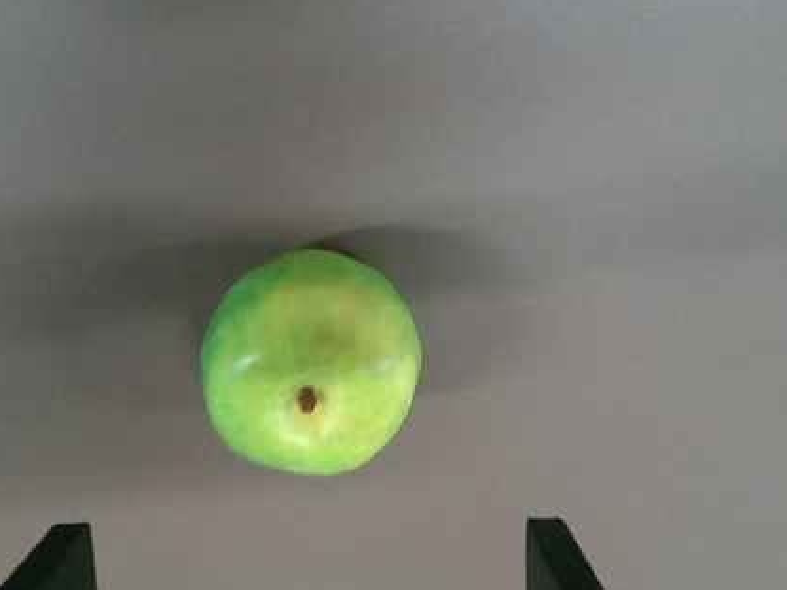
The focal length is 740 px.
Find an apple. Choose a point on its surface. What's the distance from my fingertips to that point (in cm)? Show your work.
Where the fingertips would meet: at (310, 533), depth ~ 16.4 cm
Apple: at (310, 361), depth ~ 25.6 cm
Forward = object depth - fingertip depth = 25.6 - 16.4 = 9.2 cm
Right of the fingertips ~ -0.6 cm
Down from the fingertips ~ -2.7 cm
Distance = sqrt(forward**2 + right**2 + down**2) = sqrt(9.2**2 + (-0.6)**2 + (-2.7)**2) = 9.6 cm
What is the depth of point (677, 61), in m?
0.27
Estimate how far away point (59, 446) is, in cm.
34.9
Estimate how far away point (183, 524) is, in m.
0.37
